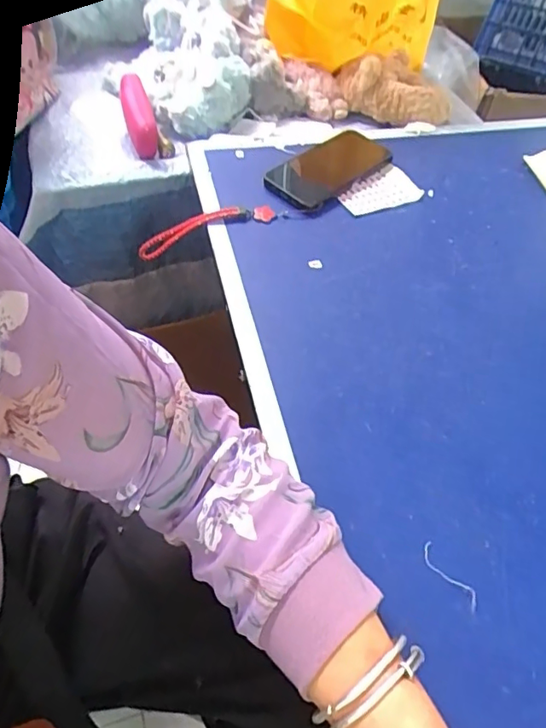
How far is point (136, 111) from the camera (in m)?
0.668
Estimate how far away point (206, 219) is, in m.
0.568
